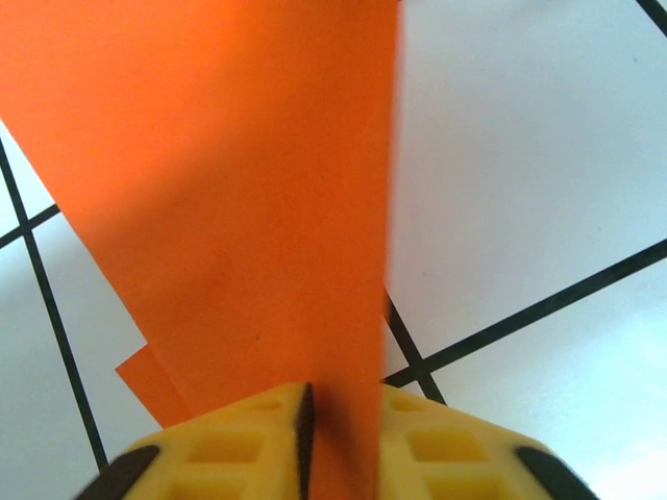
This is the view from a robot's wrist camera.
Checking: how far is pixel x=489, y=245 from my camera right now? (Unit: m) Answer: 0.110 m
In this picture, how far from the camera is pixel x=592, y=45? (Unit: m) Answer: 0.111 m
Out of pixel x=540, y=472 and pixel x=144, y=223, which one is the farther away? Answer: Pixel x=144, y=223
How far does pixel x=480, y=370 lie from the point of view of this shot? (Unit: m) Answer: 0.106 m
